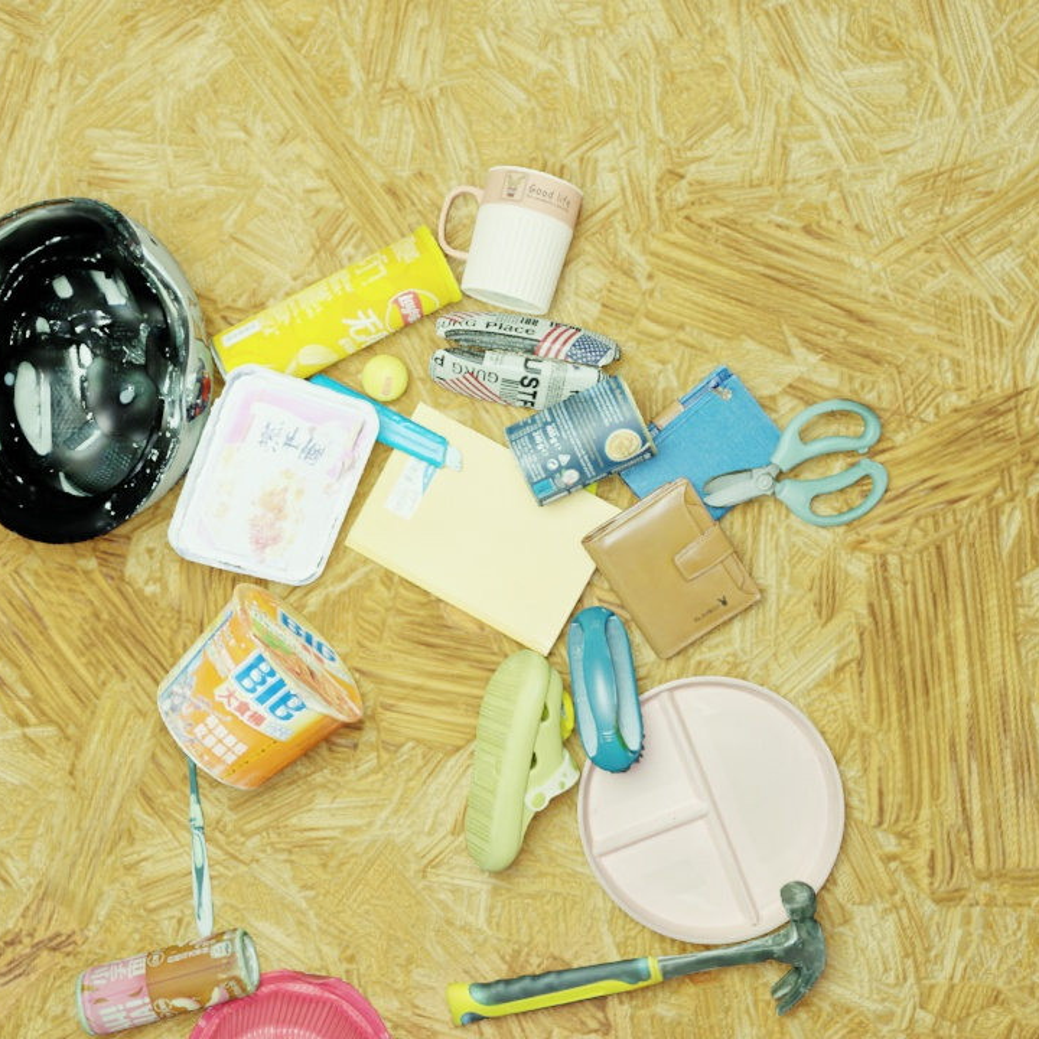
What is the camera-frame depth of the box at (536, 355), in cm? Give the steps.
Opposite edges: (435, 322), (619, 356)
Physical size parallel to the image plane ≈ 16.2 cm
Apparent size = sqrt((619 - 435)^2 + (356 - 322)^2) = 187 px
Focal length ≈ 1320 px
Depth = focal length * physical size / apparent size = 1320 * 16.2 / 187 = 114.4 cm
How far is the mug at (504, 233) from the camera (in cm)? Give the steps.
Opposite edges: (524, 167), (482, 302)
Physical size parallel to the image plane ≈ 12.1 cm
Apparent size = sqrt((524 - 482)^2 + (302 - 167)^2) = 141 px
Depth = focal length * physical size / apparent size = 1320 * 12.1 / 141 = 113.3 cm
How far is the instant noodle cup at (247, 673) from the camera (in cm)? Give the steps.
Opposite edges: (315, 630), (202, 770)
Physical size parallel to the image plane ≈ 15.0 cm
Apparent size = sqrt((315 - 202)^2 + (770 - 630)^2) = 180 px
Depth = focal length * physical size / apparent size = 1320 * 15.0 / 180 = 110.0 cm
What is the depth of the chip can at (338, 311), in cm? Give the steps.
Opposite edges: (224, 373), (447, 260)
Physical size parallel to the image plane ≈ 21.5 cm
Apparent size = sqrt((447 - 224)^2 + (373 - 260)^2) = 250 px
Depth = focal length * physical size / apparent size = 1320 * 21.5 / 250 = 113.5 cm
